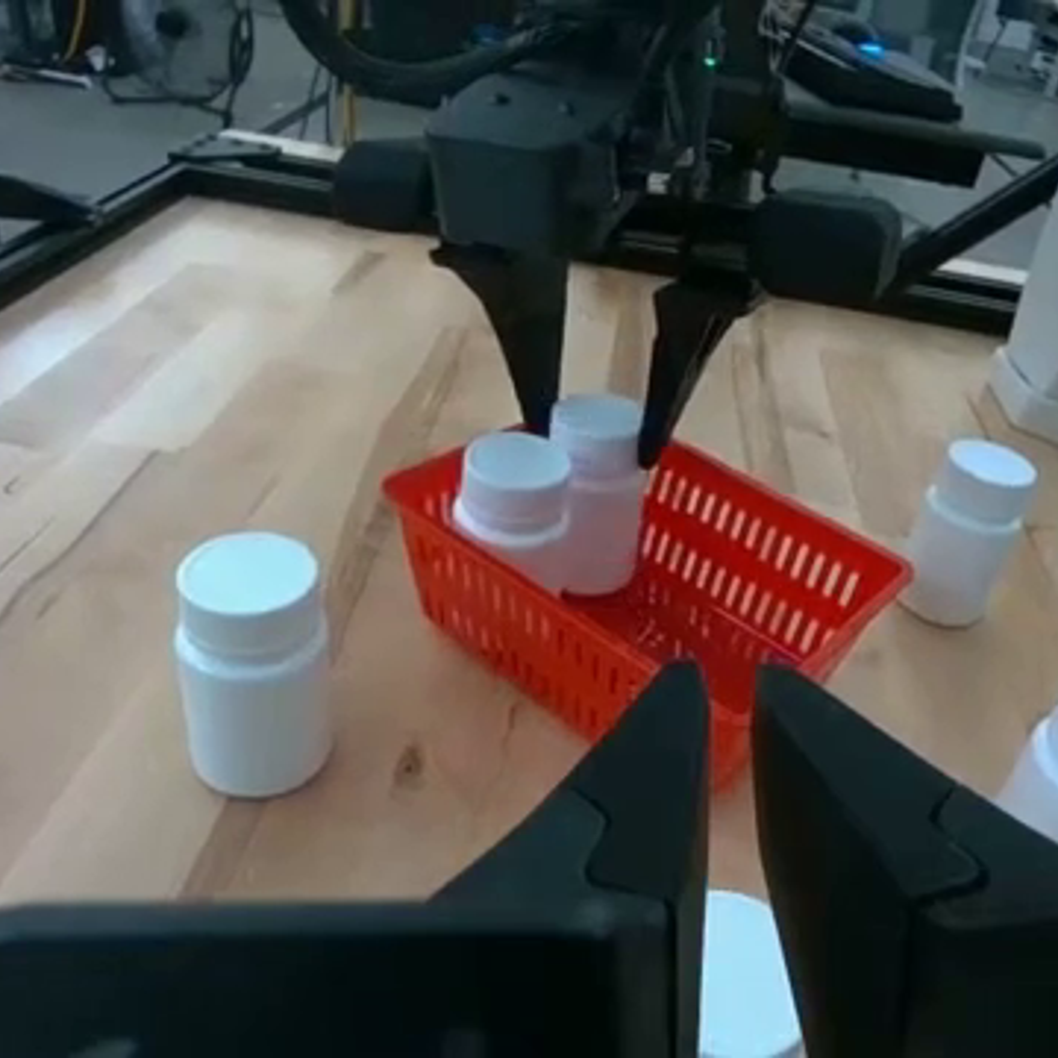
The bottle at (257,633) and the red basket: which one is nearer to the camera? the bottle
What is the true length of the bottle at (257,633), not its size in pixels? approx. 0.076 metres
